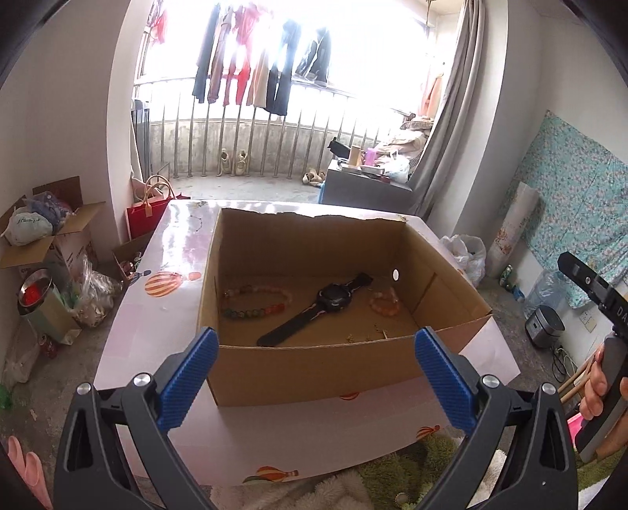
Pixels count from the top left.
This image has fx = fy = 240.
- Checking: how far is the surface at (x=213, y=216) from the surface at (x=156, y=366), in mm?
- 359 millimetres
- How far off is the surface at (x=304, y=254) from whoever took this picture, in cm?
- 35.3 centimetres
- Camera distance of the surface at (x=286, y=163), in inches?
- 83.2 inches
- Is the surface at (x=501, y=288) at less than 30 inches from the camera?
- no
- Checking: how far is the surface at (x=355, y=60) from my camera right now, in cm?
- 150.6 centimetres
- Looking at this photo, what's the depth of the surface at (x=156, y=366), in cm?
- 20.5 centimetres
